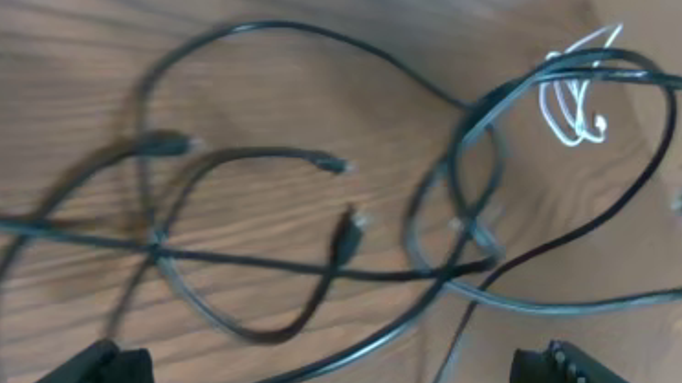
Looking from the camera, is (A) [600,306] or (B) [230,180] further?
(A) [600,306]

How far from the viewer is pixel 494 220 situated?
0.523m

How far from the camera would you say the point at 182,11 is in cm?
35.0

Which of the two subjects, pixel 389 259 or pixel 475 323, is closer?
pixel 389 259

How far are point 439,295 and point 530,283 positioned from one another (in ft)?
0.443

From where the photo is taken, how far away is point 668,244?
0.806 m

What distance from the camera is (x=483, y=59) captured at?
23.36 inches

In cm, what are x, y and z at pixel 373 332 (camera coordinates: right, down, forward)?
(2.0, 9.0, 38.5)

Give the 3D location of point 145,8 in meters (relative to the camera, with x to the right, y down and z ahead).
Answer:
(-0.111, -0.104, 0.333)

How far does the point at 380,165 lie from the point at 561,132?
33.0 cm

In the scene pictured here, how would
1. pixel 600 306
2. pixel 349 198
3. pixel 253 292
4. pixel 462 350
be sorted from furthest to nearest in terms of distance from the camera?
1. pixel 600 306
2. pixel 462 350
3. pixel 349 198
4. pixel 253 292

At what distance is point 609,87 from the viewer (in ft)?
2.720

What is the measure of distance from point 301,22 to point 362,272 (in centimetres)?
17.9

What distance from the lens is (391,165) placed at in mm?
445

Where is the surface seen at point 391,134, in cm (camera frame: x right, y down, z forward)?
(3.8, -4.4, 45.6)

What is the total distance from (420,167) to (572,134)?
30.9 centimetres

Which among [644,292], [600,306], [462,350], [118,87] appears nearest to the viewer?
[118,87]

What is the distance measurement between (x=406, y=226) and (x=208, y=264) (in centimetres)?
17.0

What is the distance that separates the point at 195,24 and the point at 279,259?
14.9cm

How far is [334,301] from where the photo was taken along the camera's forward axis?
0.370m

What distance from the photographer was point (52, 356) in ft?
0.826

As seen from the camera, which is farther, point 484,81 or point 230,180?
point 484,81

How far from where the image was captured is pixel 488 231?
1.675ft
